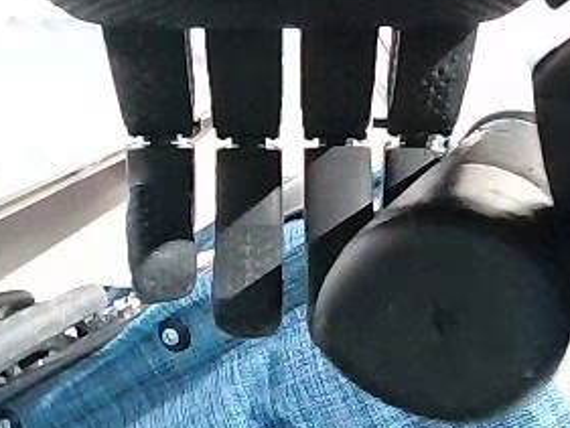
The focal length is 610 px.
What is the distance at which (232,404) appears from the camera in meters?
0.265

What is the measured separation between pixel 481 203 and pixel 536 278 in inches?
0.44

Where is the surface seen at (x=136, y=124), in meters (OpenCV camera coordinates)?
(-0.030, -0.018, 0.129)

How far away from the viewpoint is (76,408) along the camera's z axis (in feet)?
0.993

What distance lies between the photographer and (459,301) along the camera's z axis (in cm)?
7.2

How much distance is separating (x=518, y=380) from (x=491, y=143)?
0.046m

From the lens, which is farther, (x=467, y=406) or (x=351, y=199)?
(x=351, y=199)

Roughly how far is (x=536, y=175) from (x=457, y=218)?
0.067 feet

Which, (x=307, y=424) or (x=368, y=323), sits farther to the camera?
(x=307, y=424)

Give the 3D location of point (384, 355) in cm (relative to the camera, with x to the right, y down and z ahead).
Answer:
(1.3, 1.8, 7.7)

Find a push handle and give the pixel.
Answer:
[439,293]

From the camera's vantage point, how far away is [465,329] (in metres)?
0.072

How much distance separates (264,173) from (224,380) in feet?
0.529

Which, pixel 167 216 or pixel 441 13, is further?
pixel 167 216

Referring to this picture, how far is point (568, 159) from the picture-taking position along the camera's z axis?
0.066 metres

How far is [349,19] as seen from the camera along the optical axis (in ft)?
0.269

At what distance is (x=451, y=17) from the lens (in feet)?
0.251

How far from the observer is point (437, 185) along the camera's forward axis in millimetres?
83
